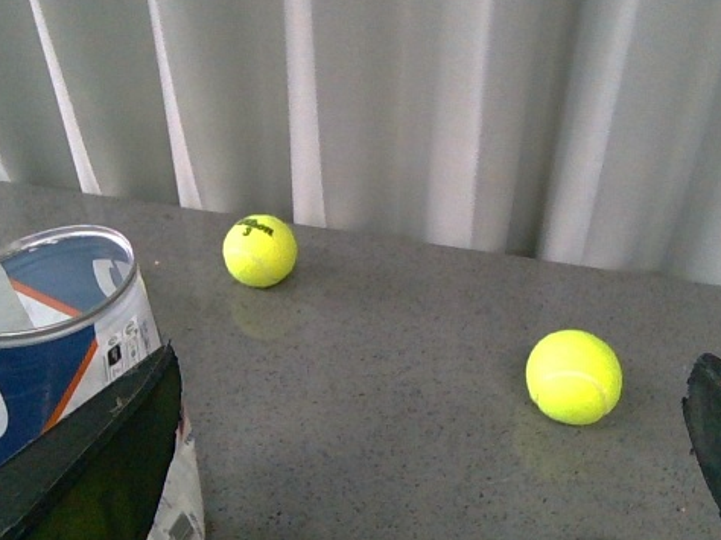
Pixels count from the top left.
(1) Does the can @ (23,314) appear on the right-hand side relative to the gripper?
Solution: No
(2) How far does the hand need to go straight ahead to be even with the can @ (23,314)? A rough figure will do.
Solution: 0.12 m
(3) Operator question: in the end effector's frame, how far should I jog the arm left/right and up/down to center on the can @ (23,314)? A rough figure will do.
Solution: 0.15 m to the left, 0.09 m down
